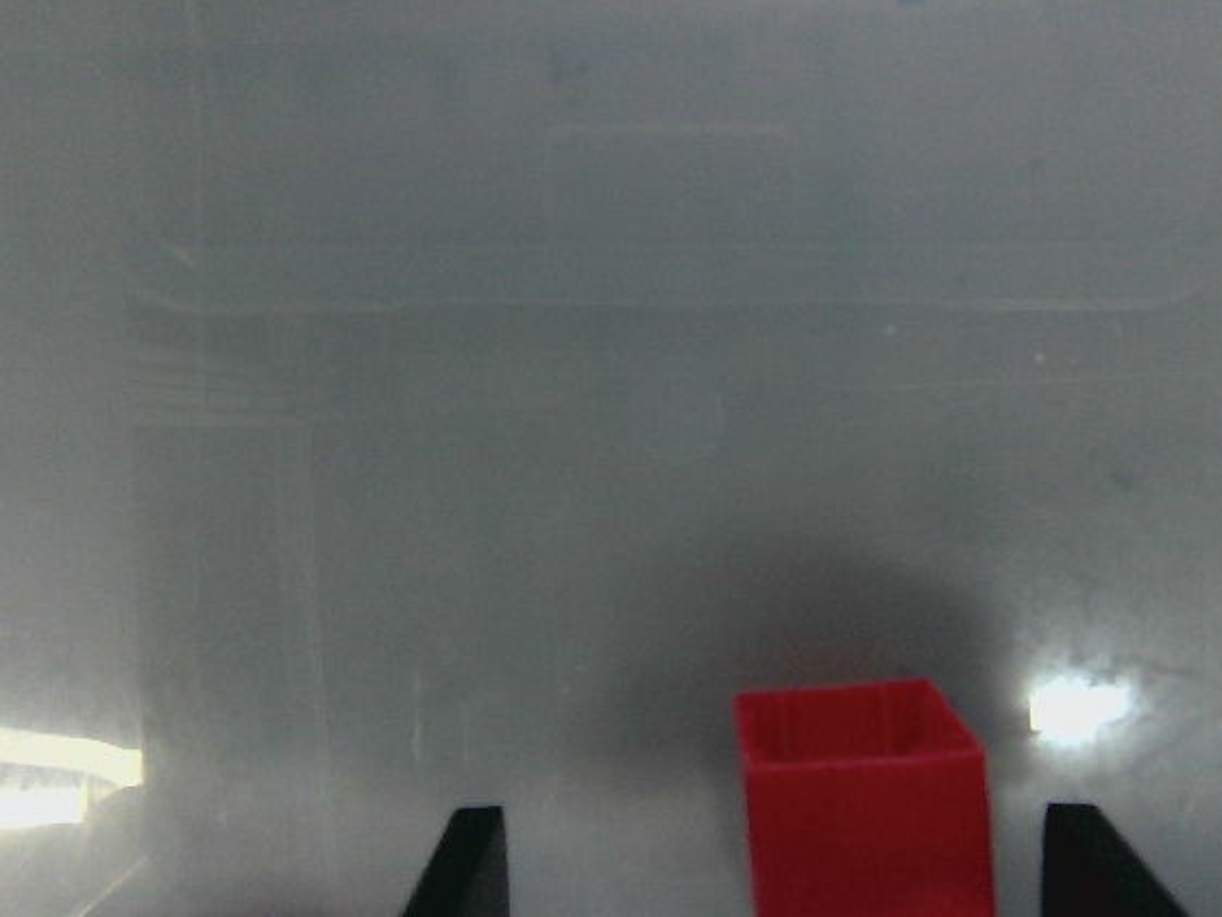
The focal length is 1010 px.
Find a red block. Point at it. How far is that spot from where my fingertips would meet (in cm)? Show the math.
Where the fingertips would meet: at (780, 829), depth: about 16.0 cm
Red block: at (863, 774), depth: about 13.0 cm
Forward = object depth - fingertip depth = 13.0 - 16.0 = -3.0 cm
Right of the fingertips: about 0.8 cm
Down from the fingertips: about -1.8 cm
Distance = sqrt(forward^2 + right^2 + down^2) = sqrt((-3.0)^2 + 0.8^2 + (-1.8)^2) = 3.6 cm
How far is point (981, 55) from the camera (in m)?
0.16
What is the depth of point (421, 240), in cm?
16.2
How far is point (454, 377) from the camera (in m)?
0.16
